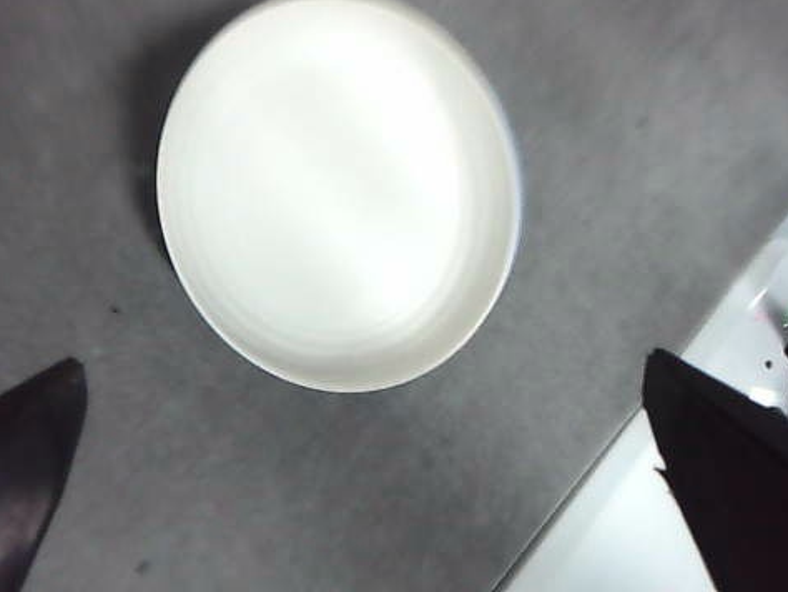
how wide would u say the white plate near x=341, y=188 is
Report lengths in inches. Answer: 7.9
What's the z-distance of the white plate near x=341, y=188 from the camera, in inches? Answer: 16.0
